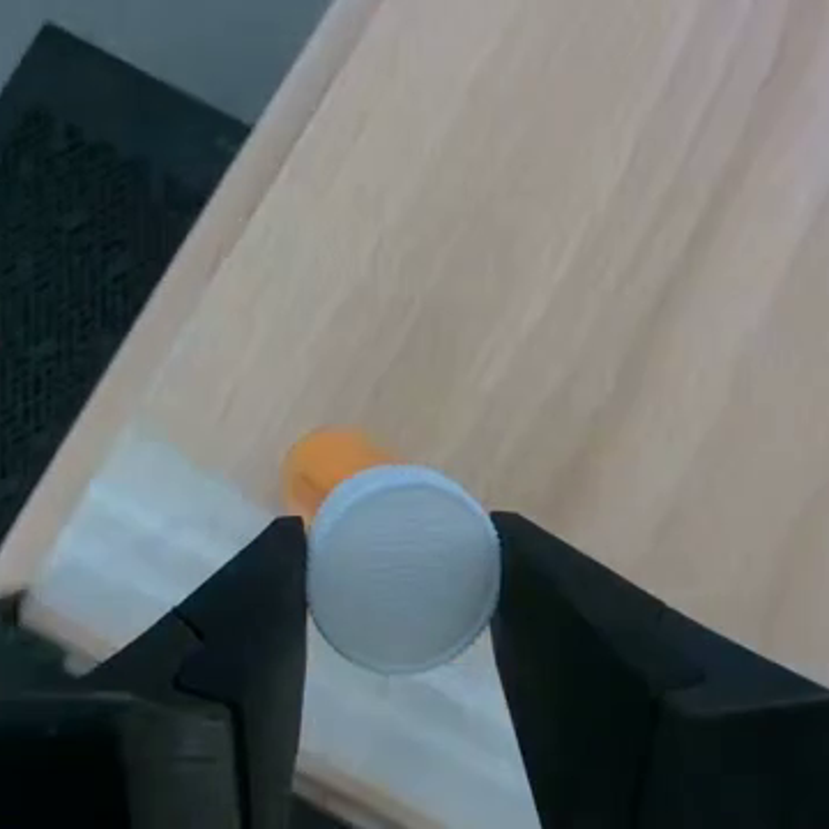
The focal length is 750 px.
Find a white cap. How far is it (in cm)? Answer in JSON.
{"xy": [404, 540], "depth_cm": 9.7}
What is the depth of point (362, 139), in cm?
18.1
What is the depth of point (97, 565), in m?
0.17
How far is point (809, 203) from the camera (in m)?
0.18
